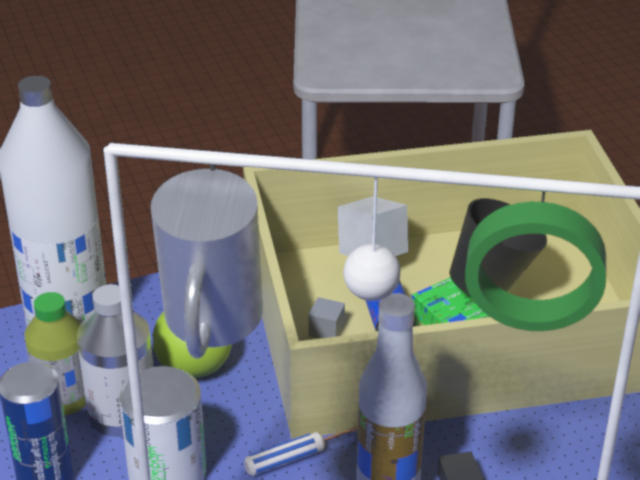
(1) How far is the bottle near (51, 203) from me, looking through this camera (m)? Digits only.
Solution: 1.33
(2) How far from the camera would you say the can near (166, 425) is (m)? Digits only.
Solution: 1.24
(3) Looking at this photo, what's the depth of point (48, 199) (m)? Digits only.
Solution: 1.33
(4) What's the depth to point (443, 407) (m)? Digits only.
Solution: 1.38
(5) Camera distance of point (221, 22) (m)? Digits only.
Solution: 3.75
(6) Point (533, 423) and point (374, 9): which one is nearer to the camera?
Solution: point (533, 423)
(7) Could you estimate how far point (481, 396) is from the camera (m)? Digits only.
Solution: 1.38
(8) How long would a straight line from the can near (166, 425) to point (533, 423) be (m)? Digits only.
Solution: 0.38
